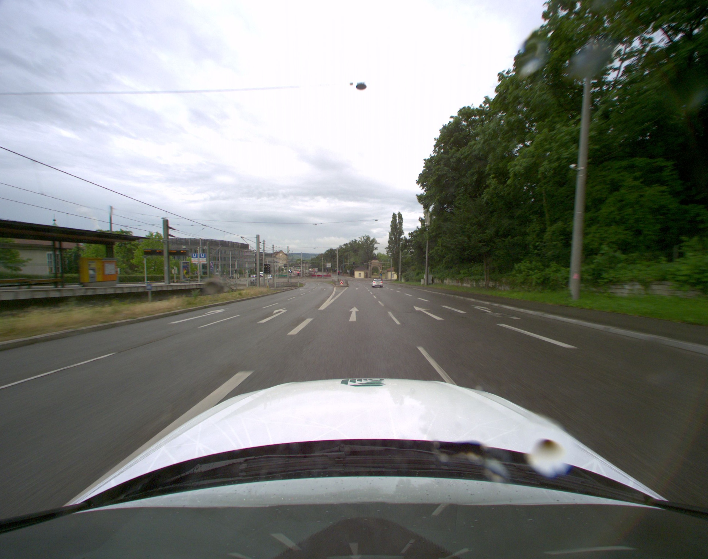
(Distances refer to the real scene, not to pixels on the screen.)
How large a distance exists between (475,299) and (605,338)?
10.2 metres

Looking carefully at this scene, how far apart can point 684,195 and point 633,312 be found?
1481 cm

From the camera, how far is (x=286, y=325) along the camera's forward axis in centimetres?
862

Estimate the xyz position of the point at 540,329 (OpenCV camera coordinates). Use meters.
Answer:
(4.98, 1.40, 7.24)

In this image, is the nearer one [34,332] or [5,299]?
[34,332]

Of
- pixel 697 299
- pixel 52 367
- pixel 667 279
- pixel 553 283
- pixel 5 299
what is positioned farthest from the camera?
pixel 553 283

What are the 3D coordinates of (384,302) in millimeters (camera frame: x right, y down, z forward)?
(1516, 1449, 15560)

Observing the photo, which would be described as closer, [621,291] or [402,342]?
[402,342]

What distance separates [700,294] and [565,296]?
4120 millimetres

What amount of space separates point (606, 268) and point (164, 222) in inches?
1264

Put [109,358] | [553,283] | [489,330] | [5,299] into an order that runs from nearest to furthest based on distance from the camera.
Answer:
[109,358] < [489,330] < [5,299] < [553,283]

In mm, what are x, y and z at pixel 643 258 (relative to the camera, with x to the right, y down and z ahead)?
(15369, -1011, 14287)

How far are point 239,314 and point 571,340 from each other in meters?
11.6

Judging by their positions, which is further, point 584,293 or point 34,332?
point 584,293

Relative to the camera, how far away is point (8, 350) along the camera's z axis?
5949 millimetres

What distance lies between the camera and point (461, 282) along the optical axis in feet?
103

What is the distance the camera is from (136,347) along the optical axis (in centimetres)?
602

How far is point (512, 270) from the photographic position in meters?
21.2

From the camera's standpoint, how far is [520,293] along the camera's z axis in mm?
16494

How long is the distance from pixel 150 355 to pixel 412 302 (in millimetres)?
12985

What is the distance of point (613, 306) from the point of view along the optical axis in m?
10.1

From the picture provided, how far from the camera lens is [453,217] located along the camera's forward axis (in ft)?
77.0

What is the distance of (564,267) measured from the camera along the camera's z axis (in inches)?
613
